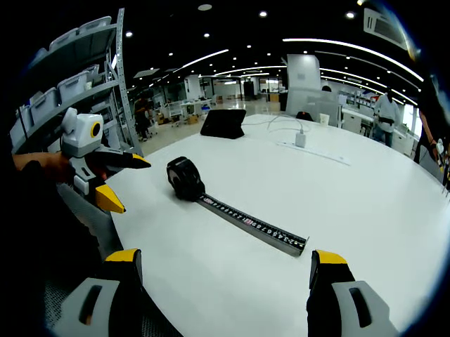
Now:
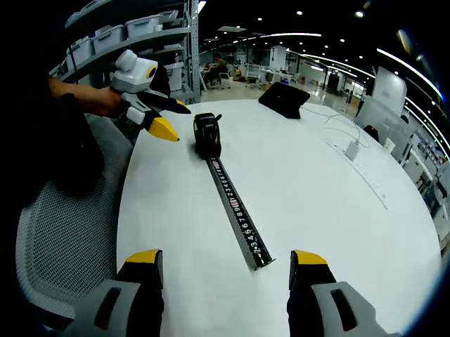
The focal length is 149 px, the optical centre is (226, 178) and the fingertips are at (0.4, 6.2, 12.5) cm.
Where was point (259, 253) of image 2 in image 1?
[294, 241]
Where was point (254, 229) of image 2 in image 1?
[277, 229]
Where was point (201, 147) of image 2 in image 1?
[186, 191]
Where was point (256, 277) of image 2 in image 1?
[301, 259]
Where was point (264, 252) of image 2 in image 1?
[296, 239]
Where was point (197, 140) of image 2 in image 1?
[176, 187]
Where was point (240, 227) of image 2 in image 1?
[267, 234]
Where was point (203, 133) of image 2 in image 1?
[185, 176]
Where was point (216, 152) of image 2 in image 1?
[200, 190]
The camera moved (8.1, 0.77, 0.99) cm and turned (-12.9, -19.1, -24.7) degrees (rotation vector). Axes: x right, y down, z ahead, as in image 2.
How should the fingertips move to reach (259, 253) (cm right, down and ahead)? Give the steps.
Match in image 1: (294, 241)
Lens distortion: large, but it has little effect on this depth
Without the rotation = (294, 241) rotated by (12.9, 19.1, 24.7) degrees = (323, 248)
Disparity in x = 323 - 259 = 64 px
Pixels from centre = 323 - 226 = 97 px
Depth = (focal length · move right - pixels from centre · move ahead) / disparity = (149 · 8.1 - 97 · 0.99) / 64 = (1206.9 - 96.03) / 64 = 1110.87 / 64 = 17.4 cm
Right of the camera ≈ 4.3 cm
Down from the camera ≈ 9.8 cm
Offset = (right, down, depth) - fingertips = (4.3, 9.8, 17.4) - (0.4, 6.2, 12.5) = (3.9, 3.6, 4.9) cm
If I closed now, would that point be between the fingertips? no
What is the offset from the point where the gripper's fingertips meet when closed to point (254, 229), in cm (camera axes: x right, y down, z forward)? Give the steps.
Match in image 1: (277, 229)
Lens distortion: small
Without the rotation = (277, 229) rotated by (12.9, 19.1, 24.7) degrees = (311, 228)
Disparity in x = 311 - 254 = 57 px
Pixels from centre = 311 - 226 = 85 px
Depth = (focal length · move right - pixels from centre · move ahead) / disparity = (149 · 8.1 - 85 · 0.99) / 57 = (1206.9 - 84.15) / 57 = 1122.75 / 57 = 19.7 cm
Right of the camera ≈ 3.8 cm
Down from the camera ≈ 7.2 cm
Offset = (right, down, depth) - fingertips = (3.8, 7.2, 19.7) - (0.4, 6.2, 12.5) = (3.4, 1.0, 7.2) cm
If I closed now, would that point be between the fingertips? no
